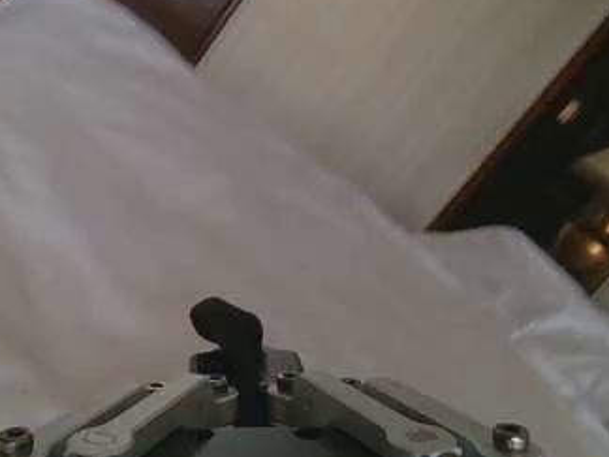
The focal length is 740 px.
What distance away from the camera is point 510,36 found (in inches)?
143.52

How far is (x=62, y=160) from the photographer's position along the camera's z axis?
548 millimetres

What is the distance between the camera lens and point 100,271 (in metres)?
0.447

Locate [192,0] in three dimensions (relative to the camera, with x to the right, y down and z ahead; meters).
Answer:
(-0.436, -0.891, 2.845)

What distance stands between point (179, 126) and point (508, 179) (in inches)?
122.61

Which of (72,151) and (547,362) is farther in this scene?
(547,362)

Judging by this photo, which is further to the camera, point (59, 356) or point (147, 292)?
point (147, 292)

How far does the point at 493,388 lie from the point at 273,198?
0.334m

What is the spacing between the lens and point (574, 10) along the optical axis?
12.010 ft

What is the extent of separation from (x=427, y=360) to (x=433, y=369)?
0.013 meters

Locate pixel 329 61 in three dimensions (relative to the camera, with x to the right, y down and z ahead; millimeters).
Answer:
(114, -787, 3512)

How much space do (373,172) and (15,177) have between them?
3.351 m

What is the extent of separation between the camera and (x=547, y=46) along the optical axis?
370.4 cm

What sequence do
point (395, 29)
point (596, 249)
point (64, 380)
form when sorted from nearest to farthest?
point (64, 380) < point (596, 249) < point (395, 29)

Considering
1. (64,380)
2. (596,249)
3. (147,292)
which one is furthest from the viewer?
(596,249)

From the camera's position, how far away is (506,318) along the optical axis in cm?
151.0

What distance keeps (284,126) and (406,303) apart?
273.6 cm

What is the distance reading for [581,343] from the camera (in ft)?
4.471

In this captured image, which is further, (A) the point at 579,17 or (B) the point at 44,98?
(A) the point at 579,17

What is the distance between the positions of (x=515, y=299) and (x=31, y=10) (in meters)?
1.059

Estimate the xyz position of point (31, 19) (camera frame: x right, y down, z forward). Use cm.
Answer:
(-36.6, -28.0, 94.7)

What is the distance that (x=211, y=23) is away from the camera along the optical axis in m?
2.893

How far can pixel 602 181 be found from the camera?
2.578 metres
